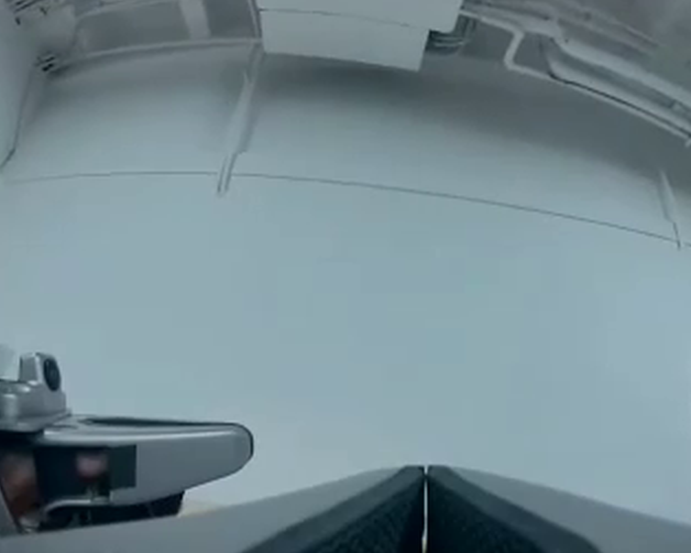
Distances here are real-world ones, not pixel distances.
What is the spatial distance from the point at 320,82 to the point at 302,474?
199.5cm

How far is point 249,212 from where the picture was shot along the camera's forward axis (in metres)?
1.520

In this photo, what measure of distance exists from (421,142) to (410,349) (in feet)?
3.582

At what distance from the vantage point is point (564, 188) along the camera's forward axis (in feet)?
5.129

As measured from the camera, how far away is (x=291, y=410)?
1193 mm

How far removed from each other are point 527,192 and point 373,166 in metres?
0.813

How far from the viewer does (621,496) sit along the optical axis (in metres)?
0.953

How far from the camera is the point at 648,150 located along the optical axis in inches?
67.99

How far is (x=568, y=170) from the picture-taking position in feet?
5.298

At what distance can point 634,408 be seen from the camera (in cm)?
109.8

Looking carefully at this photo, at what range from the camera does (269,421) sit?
1.181 metres

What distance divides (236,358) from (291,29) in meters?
1.602

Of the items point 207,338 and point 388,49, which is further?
point 388,49

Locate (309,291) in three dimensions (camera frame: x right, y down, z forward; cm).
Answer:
(-14.8, 6.2, 136.6)

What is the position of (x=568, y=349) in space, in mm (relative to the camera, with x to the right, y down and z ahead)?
(975, 319, 1228)

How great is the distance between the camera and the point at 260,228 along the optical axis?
4.877 feet

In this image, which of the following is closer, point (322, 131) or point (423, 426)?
point (423, 426)

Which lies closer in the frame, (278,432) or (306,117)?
(278,432)

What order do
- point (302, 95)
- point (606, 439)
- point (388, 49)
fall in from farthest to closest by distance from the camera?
point (302, 95), point (388, 49), point (606, 439)

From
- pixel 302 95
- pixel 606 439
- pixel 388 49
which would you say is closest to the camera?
pixel 606 439

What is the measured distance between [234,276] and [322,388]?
23.15 inches

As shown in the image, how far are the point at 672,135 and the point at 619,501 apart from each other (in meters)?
2.834

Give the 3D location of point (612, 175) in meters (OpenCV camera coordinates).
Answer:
(1.628, -0.678, 1.617)
